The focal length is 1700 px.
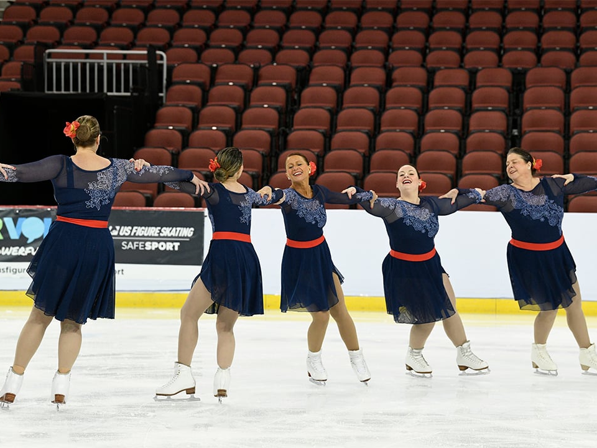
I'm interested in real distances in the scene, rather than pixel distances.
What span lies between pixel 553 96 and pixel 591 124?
105cm

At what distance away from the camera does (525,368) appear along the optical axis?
1132 cm

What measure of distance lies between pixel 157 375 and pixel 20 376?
1977mm

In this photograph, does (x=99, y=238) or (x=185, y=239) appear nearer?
(x=99, y=238)

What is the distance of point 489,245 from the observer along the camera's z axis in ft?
57.6

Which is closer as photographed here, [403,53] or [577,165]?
[577,165]

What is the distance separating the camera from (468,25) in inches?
1041

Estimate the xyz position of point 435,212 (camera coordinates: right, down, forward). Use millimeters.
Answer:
(856, -72, 10659)

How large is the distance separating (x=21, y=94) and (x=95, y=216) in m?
14.1

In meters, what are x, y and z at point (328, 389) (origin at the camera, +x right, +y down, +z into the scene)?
(0.17, 0.94, 9.64)

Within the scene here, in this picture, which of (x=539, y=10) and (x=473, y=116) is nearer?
(x=473, y=116)

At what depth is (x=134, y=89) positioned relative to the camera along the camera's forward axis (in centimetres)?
2270

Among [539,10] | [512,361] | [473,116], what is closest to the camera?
[512,361]

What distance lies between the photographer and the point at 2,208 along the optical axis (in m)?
18.2

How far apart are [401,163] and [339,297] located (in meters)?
9.89

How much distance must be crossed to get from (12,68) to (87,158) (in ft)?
52.8

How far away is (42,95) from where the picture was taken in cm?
2216

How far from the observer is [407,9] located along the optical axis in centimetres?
2701

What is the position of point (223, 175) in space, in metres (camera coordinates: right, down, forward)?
(-0.40, -0.26, 9.09)

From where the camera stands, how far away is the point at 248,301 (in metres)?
8.94

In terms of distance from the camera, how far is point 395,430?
7.58 metres

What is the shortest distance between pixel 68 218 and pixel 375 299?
385 inches

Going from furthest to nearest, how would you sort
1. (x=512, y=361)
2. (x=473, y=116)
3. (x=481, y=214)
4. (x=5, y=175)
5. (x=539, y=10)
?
(x=539, y=10), (x=473, y=116), (x=481, y=214), (x=512, y=361), (x=5, y=175)
